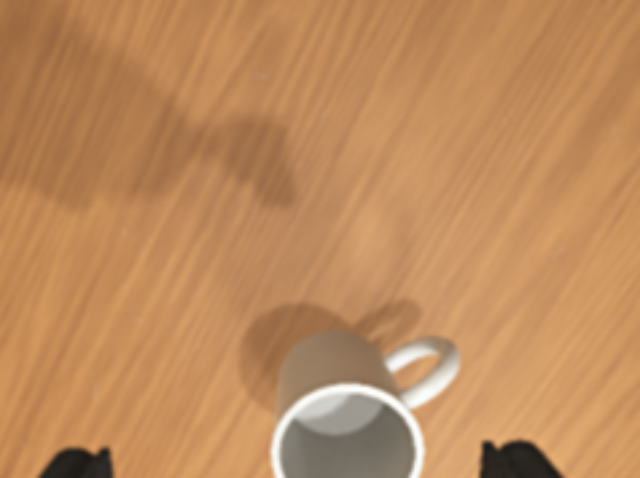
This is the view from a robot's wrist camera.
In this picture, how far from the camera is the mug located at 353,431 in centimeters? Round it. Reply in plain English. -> In this image, the depth of the mug located at 353,431 is roughly 32 cm.
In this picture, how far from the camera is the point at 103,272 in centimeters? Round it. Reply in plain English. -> In this image, the depth of the point at 103,272 is roughly 31 cm.
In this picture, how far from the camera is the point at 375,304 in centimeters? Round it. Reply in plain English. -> In this image, the depth of the point at 375,304 is roughly 32 cm.
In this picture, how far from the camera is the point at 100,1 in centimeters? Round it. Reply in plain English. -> In this image, the depth of the point at 100,1 is roughly 29 cm.
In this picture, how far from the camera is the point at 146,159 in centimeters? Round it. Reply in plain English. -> In this image, the depth of the point at 146,159 is roughly 30 cm.
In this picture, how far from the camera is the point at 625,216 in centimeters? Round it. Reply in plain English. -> In this image, the depth of the point at 625,216 is roughly 32 cm.
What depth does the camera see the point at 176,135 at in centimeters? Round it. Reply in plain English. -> The range from the camera to the point at 176,135 is 30 cm.
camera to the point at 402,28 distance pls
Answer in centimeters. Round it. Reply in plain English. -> From the lens, the point at 402,28 is about 30 cm away.
